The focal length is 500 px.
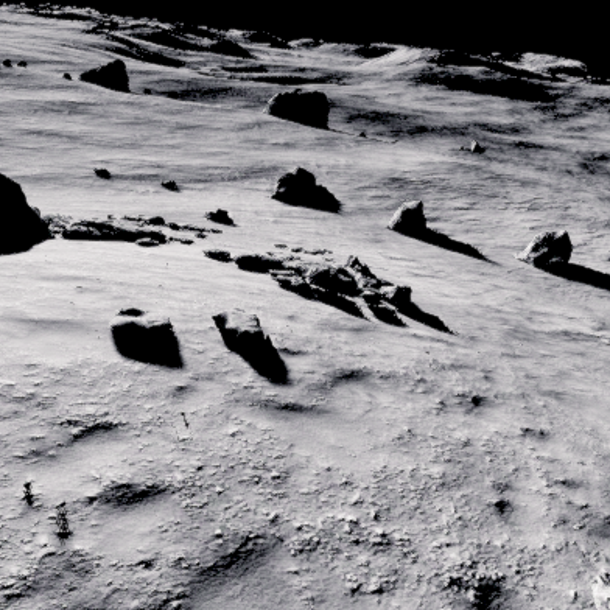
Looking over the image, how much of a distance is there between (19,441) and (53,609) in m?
1.94

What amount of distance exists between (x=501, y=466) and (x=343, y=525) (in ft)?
8.92

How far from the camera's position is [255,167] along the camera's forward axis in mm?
50652

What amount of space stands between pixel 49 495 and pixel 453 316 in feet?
38.6

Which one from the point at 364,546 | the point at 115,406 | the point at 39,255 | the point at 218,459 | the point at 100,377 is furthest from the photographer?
the point at 39,255

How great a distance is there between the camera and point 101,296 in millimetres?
9530

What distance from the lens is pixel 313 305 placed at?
39.1 feet

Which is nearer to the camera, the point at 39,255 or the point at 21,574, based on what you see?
the point at 21,574

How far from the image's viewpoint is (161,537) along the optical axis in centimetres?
447

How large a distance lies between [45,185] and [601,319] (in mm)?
36098

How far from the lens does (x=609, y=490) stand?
6.59 metres

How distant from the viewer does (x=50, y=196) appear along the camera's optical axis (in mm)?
32353

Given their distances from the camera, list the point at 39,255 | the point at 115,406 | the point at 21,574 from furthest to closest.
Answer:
the point at 39,255 → the point at 115,406 → the point at 21,574

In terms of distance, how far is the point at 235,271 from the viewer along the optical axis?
1392cm

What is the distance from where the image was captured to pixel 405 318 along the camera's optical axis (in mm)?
12828

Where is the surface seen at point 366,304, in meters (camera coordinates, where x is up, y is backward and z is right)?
(0.09, -13.32, 1.68)

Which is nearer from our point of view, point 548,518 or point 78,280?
point 548,518

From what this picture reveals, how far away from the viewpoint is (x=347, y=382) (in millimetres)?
8083

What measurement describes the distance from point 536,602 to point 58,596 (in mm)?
3920

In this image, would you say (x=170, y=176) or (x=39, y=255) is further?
(x=170, y=176)

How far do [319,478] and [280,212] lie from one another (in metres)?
29.7

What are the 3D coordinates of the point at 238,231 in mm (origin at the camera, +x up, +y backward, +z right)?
(3862, -25168, -3283)

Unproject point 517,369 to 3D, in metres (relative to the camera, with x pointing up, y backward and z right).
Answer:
(-1.35, -10.76, 4.63)
